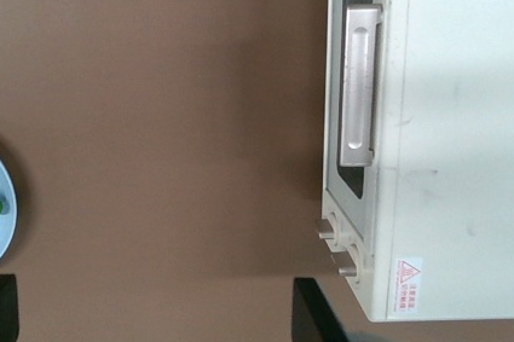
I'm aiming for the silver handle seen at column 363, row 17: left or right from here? right
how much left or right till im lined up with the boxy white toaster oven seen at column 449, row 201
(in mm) right by 220
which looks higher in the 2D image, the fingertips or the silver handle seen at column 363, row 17 the silver handle seen at column 363, row 17
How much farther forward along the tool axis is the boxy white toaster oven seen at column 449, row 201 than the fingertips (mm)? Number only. 223
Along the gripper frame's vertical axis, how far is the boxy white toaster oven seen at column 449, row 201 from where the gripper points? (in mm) down by 44
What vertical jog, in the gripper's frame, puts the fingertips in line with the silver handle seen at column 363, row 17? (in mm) up by 104
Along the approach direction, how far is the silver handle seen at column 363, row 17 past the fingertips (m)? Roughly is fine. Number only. 0.23
